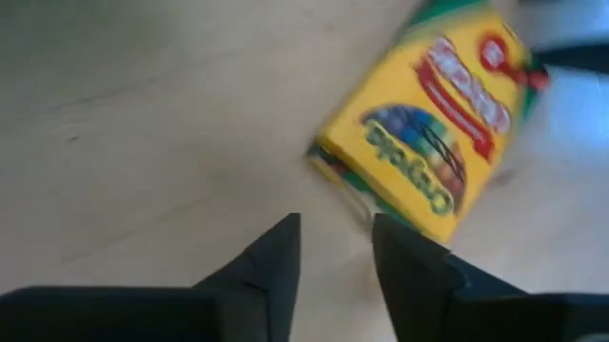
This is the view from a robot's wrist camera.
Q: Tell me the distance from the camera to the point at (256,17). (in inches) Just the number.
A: 4.6
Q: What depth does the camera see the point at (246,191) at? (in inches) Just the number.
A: 4.7
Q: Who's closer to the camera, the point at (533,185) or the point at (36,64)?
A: point at (36,64)
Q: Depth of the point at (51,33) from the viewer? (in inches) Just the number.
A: 3.9
